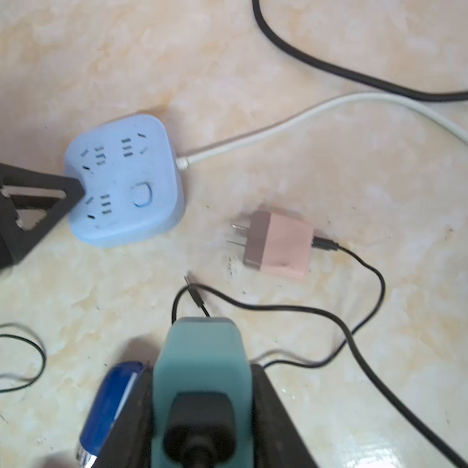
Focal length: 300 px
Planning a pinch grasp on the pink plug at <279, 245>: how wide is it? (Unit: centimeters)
4.7 centimetres
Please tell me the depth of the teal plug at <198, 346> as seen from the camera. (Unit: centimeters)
8.4 centimetres
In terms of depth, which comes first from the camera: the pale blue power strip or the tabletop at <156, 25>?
The pale blue power strip
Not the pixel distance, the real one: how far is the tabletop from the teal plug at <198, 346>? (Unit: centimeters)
33.8 centimetres
